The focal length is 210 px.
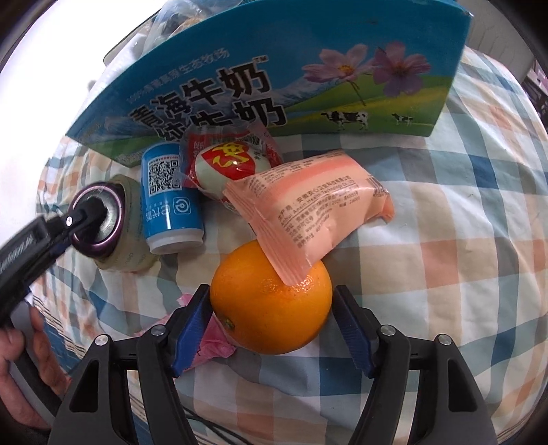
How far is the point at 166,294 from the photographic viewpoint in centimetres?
16.4

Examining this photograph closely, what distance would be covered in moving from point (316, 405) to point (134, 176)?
0.945ft

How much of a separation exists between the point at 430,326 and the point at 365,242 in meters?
0.072

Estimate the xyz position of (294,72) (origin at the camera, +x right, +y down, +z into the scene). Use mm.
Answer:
(11, -83, 87)

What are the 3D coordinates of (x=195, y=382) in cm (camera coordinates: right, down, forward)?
(-6.8, 13.2, 14.1)

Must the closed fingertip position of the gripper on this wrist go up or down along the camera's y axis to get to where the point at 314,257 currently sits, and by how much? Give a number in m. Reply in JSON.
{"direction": "up", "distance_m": 0.026}

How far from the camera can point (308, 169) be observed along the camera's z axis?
0.301 feet

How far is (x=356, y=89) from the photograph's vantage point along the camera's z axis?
0.091 metres

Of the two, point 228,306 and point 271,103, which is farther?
point 271,103

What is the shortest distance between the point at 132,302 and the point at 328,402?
20.6 centimetres

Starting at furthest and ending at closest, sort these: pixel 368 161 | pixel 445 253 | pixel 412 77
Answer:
pixel 368 161, pixel 445 253, pixel 412 77

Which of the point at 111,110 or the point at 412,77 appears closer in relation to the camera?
the point at 412,77

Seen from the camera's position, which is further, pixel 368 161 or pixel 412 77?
pixel 368 161

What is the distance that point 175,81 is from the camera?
9.1 centimetres

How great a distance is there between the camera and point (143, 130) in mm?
139

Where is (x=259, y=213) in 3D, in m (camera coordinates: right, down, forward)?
(-0.006, -0.007, 0.088)

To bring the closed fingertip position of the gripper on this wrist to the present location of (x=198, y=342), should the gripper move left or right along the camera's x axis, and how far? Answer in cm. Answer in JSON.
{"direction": "left", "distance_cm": 3.5}

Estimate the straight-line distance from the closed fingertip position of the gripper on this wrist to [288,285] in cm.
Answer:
4.8

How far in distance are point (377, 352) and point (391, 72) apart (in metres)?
0.129

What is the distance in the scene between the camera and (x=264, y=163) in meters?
0.125

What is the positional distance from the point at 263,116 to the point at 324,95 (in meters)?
0.045

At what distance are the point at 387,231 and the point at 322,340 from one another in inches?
3.11

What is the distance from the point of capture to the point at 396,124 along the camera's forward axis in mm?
112

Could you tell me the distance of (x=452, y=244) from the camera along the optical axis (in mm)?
101

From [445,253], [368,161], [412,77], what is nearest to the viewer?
[412,77]

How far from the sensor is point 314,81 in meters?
0.091

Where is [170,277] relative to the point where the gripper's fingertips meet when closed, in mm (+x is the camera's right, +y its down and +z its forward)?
(-90, 3, 36)
